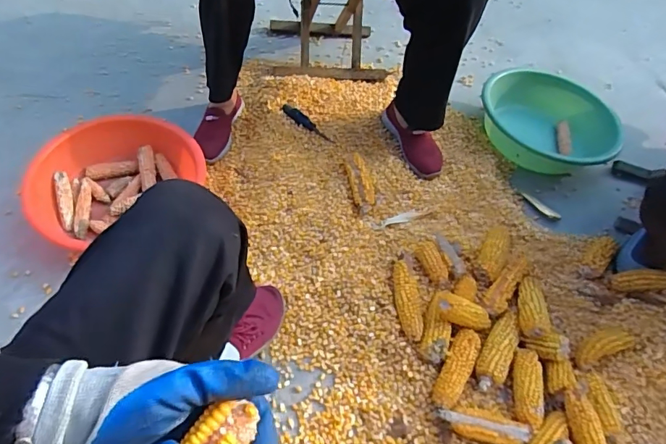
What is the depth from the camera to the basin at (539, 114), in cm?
122.4
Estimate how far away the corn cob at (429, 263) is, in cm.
92.2
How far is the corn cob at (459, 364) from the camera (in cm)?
80.6
